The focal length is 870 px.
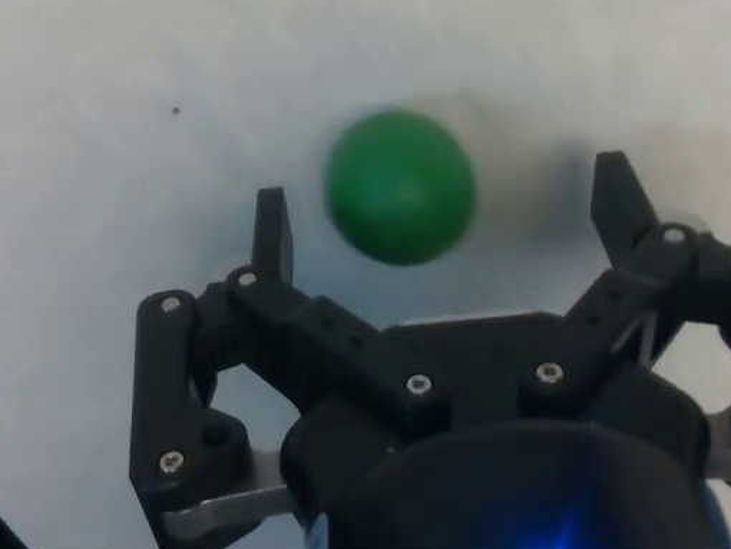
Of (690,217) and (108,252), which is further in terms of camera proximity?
(108,252)

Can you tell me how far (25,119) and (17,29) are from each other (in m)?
0.03

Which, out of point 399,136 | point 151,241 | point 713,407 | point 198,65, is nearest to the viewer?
point 399,136

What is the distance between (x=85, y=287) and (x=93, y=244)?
21 millimetres

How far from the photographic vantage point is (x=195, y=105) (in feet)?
0.86

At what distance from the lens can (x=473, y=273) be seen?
11.44 inches

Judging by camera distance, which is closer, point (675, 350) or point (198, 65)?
point (198, 65)

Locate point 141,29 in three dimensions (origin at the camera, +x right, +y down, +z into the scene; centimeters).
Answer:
(-6.4, -7.0, 25.0)

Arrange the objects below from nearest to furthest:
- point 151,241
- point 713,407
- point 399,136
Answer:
point 399,136 → point 151,241 → point 713,407

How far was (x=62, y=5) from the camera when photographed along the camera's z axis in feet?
0.81

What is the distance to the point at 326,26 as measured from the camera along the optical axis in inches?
9.62

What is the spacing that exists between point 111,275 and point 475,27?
15.2cm

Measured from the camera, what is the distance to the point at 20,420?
360 mm

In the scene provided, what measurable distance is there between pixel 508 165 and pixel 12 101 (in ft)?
0.50

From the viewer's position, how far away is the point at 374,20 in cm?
24.2

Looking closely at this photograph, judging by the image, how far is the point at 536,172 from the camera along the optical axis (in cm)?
26.6

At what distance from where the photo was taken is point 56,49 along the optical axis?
0.26 metres

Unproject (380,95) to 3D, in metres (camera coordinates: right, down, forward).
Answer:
(0.004, -0.052, 0.255)

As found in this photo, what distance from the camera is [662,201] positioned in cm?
26.8

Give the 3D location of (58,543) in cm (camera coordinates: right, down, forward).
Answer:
(-14.8, 13.0, 41.4)

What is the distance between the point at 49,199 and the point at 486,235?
0.475 feet

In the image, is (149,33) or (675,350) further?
(675,350)

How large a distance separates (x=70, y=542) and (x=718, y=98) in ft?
1.12
